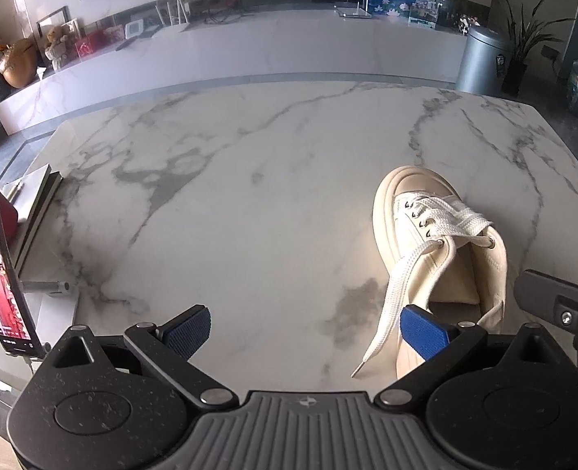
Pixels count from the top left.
the spot at pixel 280,207 depth from viewpoint - 34 cm
sensor-to-spot at pixel 253,121 distance - 45 cm
the spot at pixel 257,33 / the spot at pixel 245,350 distance - 145 cm
the spot at pixel 535,129 depth - 44 cm
